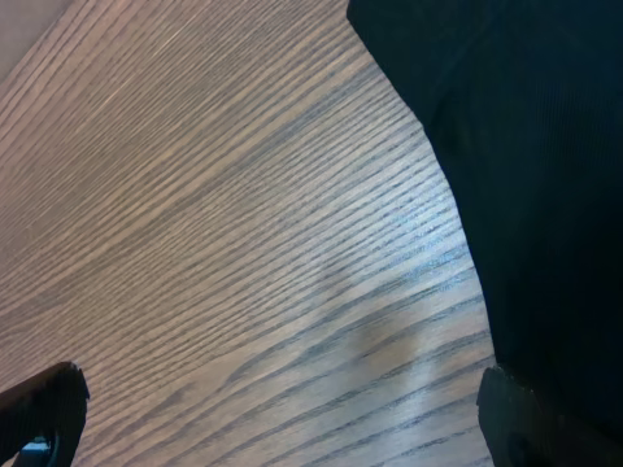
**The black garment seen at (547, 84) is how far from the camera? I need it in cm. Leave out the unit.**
14.3

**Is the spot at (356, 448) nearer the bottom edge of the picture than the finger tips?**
yes

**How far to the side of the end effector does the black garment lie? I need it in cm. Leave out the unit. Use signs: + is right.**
9.0

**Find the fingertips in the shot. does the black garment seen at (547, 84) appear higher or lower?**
higher

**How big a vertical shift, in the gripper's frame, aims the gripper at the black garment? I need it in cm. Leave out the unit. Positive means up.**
5.8

